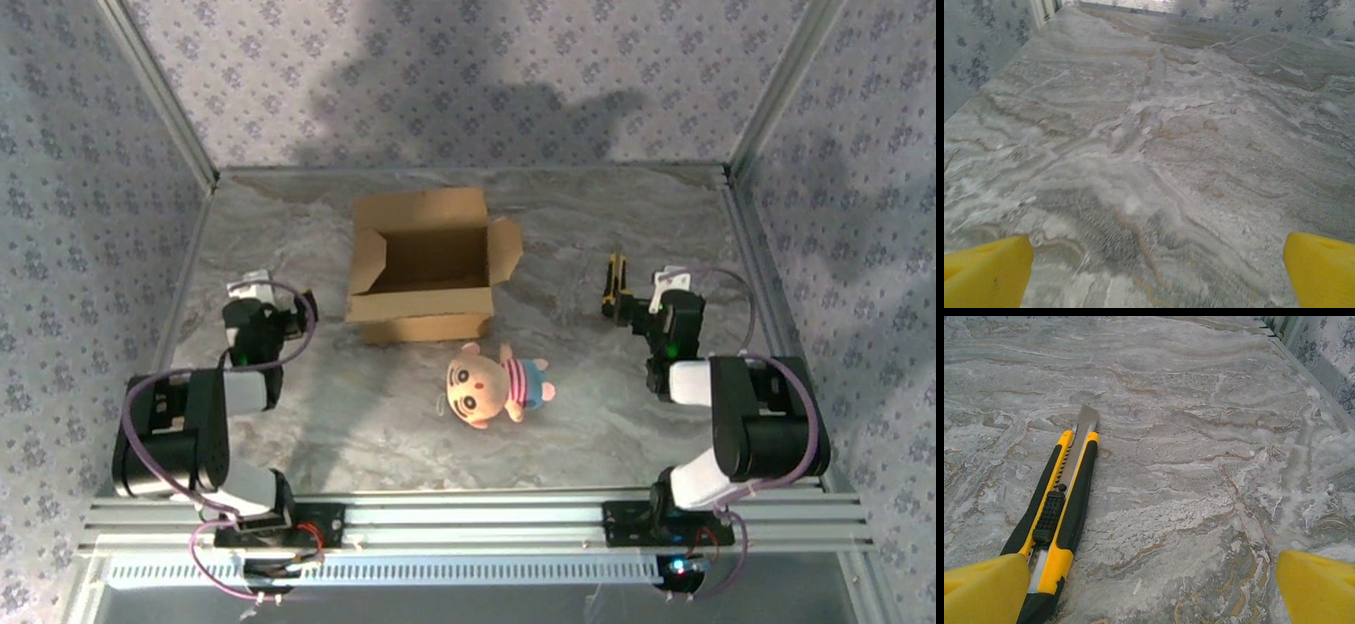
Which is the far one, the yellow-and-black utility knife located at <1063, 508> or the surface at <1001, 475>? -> the surface at <1001, 475>
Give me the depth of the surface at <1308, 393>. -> 26.7 centimeters
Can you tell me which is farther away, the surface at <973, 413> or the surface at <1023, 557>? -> the surface at <973, 413>
